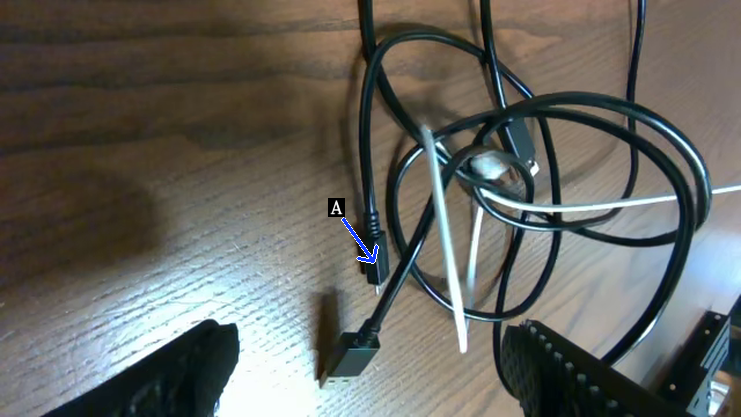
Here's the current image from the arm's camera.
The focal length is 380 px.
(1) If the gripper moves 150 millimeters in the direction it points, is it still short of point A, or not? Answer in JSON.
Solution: {"estimate": false}
